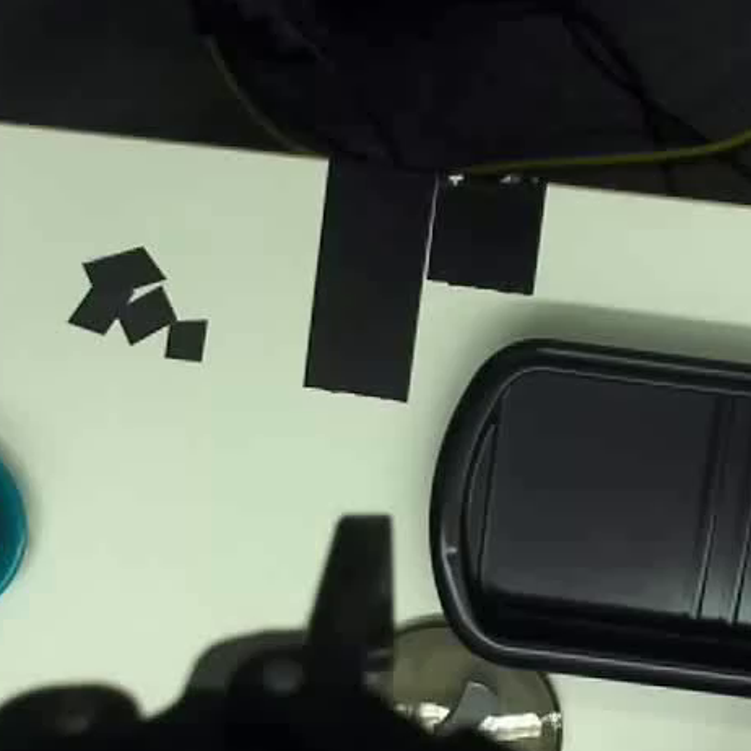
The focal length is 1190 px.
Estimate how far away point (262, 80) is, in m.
1.326
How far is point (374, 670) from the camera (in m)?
0.128
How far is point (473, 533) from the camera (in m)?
0.558
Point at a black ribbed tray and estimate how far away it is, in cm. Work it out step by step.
Location: (720, 525)
Edges: (697, 688), (738, 366)
Size in the image = √((738 - 697)² + (688 - 366)²) = 325 px
True size ≈ 14.9 cm
Distance = focal length · true size / size in the image = 1190 · 14.9 / 325 = 54.6 cm
